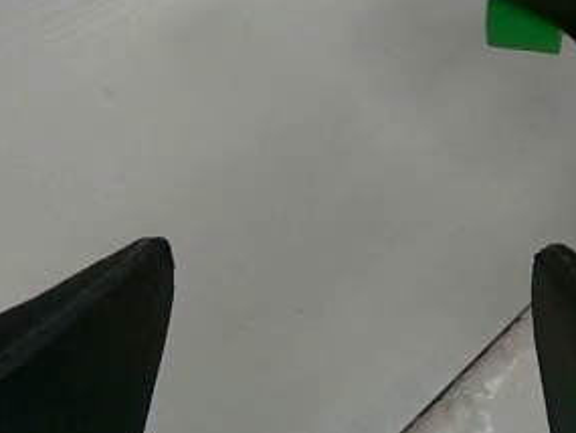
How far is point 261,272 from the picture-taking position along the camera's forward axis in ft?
1.414

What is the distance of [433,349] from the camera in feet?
1.613

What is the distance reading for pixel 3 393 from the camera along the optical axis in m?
0.088

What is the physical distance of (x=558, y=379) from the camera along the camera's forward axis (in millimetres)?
124

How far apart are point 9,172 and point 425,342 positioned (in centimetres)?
26.0

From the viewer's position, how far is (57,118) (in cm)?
37.6

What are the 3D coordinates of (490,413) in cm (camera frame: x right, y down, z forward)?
(13.4, 13.0, 51.8)

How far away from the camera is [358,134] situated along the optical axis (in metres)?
0.454

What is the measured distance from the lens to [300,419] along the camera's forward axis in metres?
0.450

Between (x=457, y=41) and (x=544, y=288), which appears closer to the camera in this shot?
(x=544, y=288)

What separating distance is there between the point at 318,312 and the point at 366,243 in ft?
0.162

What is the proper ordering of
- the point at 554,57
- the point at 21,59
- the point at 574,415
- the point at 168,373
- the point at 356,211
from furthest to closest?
1. the point at 554,57
2. the point at 356,211
3. the point at 168,373
4. the point at 21,59
5. the point at 574,415

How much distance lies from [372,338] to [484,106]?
16.4cm

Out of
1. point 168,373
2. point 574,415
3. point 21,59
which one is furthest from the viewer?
point 168,373

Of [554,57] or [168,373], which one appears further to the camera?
[554,57]

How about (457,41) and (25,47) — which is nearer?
(25,47)

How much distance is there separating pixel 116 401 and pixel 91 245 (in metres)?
0.273

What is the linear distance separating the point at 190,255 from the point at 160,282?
0.871 feet

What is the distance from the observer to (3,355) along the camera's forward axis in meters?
0.094

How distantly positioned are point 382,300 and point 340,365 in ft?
0.149

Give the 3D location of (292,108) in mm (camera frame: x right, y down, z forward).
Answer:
(3, -59, 433)

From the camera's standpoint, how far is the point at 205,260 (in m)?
0.415

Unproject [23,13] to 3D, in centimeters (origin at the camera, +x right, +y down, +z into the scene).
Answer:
(-11.9, -9.2, 36.5)
